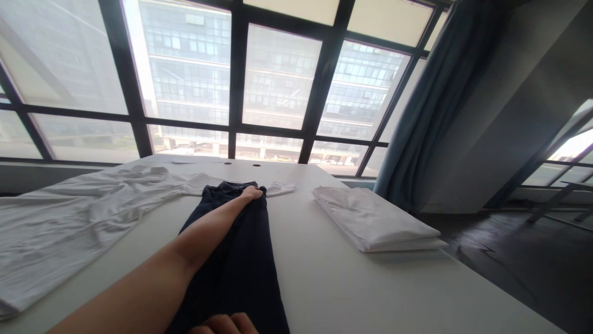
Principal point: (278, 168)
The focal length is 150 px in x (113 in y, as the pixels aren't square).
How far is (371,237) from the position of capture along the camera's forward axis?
378 mm

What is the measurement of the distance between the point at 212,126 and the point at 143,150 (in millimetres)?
719

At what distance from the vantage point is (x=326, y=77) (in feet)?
4.62

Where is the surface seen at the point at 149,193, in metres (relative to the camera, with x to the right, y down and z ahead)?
(-0.447, 0.117, 0.513)

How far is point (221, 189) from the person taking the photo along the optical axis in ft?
1.97

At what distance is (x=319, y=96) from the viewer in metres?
1.45

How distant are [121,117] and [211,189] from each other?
4.879ft

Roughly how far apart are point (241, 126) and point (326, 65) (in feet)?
3.60

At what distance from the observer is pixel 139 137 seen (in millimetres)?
1347

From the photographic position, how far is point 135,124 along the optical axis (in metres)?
1.30

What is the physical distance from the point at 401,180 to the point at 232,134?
2.09 meters

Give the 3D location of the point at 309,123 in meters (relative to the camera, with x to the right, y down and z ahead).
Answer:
(0.317, -0.611, 1.518)

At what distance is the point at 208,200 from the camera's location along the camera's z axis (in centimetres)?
48.8

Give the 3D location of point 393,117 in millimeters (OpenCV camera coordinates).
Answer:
(1357, -797, 1749)

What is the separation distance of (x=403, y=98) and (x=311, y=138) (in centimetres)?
123.7

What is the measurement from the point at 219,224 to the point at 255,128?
1.45 m

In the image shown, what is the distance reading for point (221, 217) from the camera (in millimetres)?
317

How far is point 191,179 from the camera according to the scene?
0.67 m
